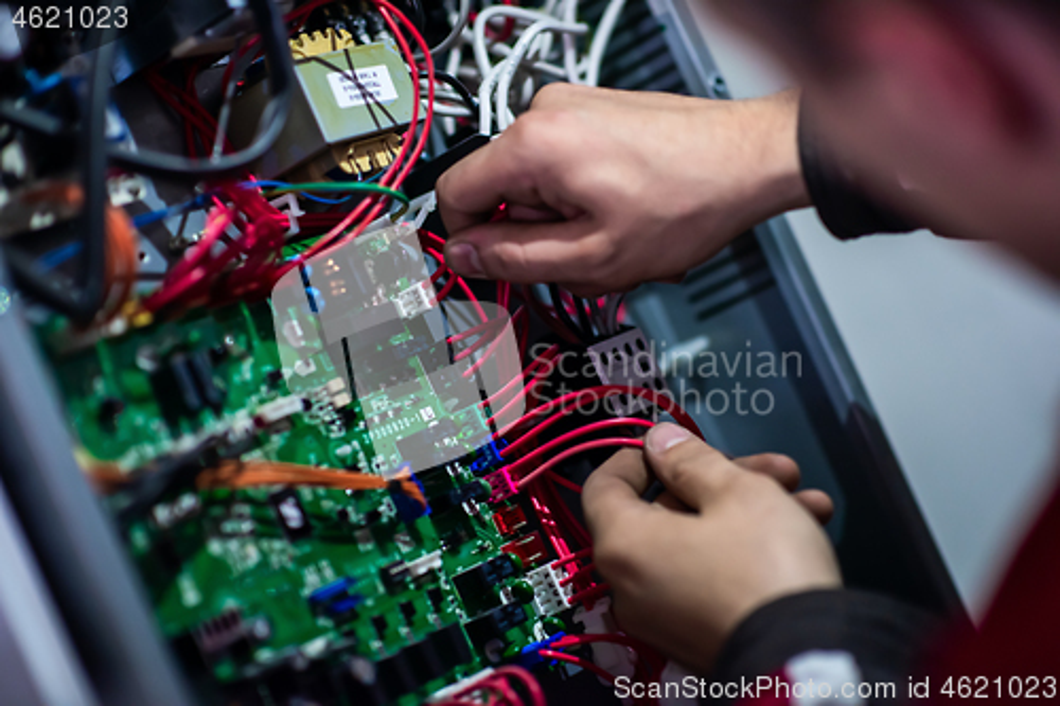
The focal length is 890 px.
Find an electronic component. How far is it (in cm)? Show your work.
Position in the image: (333, 109)
Endpoints: (238, 145), (408, 71)
Span in the image = √((408 - 238)² + (145 - 71)²) = 185 px
True span ≈ 7.0 cm
Distance from the camera = focal length × true span / span in the image = 890 × 7.0 / 185 = 33.7 cm
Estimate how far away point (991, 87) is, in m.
0.19
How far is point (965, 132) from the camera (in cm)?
20.2
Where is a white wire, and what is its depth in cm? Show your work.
Position in the image: (518, 60)
Endpoints: (497, 121), (556, 20)
Span in the image = √((556 - 497)² + (121 - 20)²) = 117 px
True span ≈ 5.1 cm
Distance from the camera = focal length × true span / span in the image = 890 × 5.1 / 117 = 38.8 cm
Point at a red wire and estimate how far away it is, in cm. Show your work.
Position in the image: (594, 399)
Endpoints: (503, 431), (677, 403)
Span in the image = √((677 - 503)² + (431 - 403)²) = 176 px
True span ≈ 6.8 cm
Distance from the camera = focal length × true span / span in the image = 890 × 6.8 / 176 = 34.4 cm
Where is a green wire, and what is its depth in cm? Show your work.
Position in the image: (344, 189)
Endpoints: (272, 189), (408, 198)
Span in the image = √((408 - 272)² + (198 - 189)²) = 136 px
True span ≈ 4.7 cm
Distance from the camera = focal length × true span / span in the image = 890 × 4.7 / 136 = 30.8 cm
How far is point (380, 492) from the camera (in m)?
0.29
